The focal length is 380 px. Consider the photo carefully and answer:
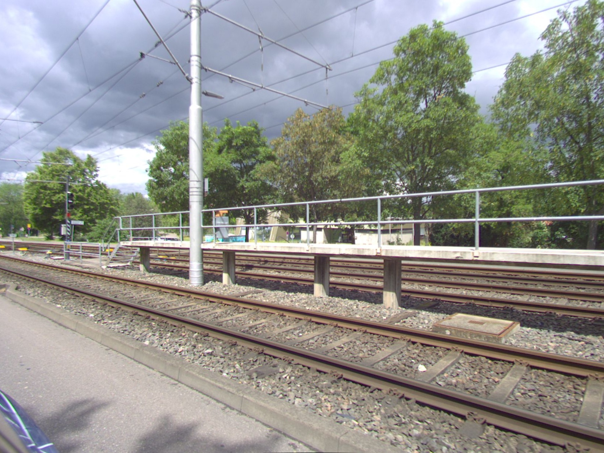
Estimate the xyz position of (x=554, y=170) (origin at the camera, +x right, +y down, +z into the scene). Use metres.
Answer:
(9.99, -2.16, 14.58)

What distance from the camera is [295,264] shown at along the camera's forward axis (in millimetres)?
14553

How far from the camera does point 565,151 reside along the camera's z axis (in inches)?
539

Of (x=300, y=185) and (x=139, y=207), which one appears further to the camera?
(x=139, y=207)

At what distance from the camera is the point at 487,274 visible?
1098cm

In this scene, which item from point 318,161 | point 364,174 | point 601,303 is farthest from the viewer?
point 318,161

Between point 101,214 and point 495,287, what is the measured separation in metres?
67.3

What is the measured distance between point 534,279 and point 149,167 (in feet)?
95.2

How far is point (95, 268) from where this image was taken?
1488 cm

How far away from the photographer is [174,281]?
11.0 m

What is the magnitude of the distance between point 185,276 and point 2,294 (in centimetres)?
460

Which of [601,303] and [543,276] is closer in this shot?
[601,303]

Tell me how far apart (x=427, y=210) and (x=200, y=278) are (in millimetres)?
12832

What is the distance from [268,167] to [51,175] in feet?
175

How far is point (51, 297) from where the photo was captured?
8.34 meters

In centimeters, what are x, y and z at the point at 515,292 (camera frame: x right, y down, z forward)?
(450, 136, 780)

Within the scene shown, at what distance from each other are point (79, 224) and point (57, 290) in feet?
169

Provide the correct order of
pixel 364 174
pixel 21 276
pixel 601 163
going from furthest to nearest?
pixel 364 174 > pixel 601 163 > pixel 21 276

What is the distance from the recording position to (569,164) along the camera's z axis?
1460 cm

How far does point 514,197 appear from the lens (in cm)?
2440

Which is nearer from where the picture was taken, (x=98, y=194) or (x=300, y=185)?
(x=300, y=185)

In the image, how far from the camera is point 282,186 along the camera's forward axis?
79.4ft

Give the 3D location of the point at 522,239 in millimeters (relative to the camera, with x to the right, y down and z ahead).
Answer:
(19635, 1142, 32905)
